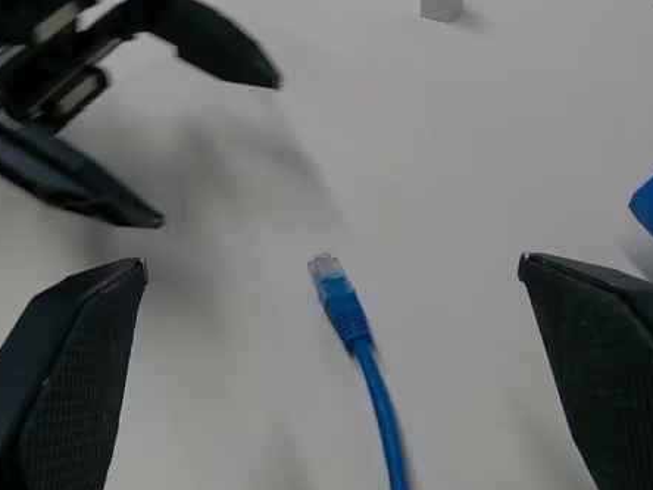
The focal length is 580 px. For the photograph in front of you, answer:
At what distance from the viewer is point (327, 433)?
0.621 feet

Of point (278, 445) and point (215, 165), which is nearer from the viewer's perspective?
point (278, 445)

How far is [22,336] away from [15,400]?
0.011 m

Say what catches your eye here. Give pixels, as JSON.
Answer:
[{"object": "cable", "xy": [364, 355]}]

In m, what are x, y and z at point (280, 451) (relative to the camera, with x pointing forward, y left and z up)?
(0.186, 0.015, -0.065)

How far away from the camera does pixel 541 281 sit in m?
0.100

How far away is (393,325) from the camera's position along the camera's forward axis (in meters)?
0.211

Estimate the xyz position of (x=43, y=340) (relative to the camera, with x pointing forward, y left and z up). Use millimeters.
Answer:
(67, 34, -11)

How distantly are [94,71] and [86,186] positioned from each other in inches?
2.47

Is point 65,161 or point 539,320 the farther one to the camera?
point 65,161

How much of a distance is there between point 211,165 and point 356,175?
7.0cm

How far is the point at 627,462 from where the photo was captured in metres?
0.077

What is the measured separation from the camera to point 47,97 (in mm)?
198

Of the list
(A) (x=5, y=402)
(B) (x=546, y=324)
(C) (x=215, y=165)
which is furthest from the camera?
(C) (x=215, y=165)

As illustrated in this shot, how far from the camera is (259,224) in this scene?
0.816 ft

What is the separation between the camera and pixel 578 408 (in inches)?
3.51

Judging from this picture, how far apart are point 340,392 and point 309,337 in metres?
0.024

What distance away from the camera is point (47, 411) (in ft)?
0.201
